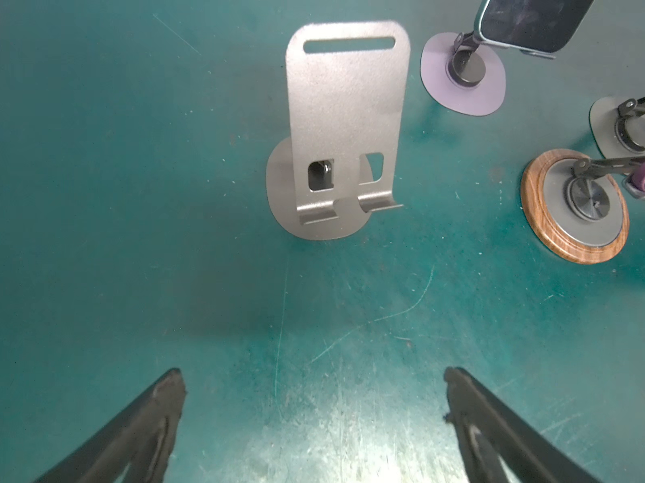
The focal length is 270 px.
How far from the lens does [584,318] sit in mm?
215

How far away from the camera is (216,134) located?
203 mm

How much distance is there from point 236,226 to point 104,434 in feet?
0.45

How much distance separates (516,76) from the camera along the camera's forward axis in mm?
260

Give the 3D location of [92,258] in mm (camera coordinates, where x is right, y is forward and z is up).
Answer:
(-149, 172, -10)

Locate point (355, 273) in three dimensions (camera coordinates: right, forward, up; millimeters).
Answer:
(23, 196, -21)

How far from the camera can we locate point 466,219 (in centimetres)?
21.9

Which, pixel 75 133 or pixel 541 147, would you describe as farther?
pixel 541 147

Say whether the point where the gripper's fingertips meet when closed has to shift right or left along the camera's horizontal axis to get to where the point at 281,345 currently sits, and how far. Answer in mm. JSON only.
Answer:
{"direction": "left", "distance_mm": 23}

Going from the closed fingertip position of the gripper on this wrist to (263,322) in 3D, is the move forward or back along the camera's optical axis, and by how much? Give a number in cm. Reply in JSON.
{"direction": "forward", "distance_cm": 8.4}

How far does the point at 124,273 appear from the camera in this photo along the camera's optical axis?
17.3 centimetres

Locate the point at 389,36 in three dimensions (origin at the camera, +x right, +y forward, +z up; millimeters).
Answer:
(29, 118, 85)

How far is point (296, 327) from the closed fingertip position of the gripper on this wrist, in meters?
0.09

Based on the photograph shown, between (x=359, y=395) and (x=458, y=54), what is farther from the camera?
(x=458, y=54)

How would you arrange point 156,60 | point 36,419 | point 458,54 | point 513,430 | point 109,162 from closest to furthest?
point 513,430
point 36,419
point 109,162
point 156,60
point 458,54

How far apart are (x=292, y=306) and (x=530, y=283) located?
0.605 ft

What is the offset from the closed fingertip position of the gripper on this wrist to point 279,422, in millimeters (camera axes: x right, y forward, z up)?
(-23, 73, -56)

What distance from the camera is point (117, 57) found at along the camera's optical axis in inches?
8.03

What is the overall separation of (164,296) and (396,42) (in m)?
0.19

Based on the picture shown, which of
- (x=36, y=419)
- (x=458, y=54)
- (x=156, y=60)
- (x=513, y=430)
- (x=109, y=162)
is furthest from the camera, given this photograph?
(x=458, y=54)

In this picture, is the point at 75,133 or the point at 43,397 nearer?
the point at 43,397

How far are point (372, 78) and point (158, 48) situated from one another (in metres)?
0.19

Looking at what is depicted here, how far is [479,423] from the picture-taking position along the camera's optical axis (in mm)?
82

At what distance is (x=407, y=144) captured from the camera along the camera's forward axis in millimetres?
226

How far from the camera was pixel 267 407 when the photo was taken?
16.9 centimetres

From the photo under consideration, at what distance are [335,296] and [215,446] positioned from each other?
11.0cm

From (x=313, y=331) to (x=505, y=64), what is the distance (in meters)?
0.29
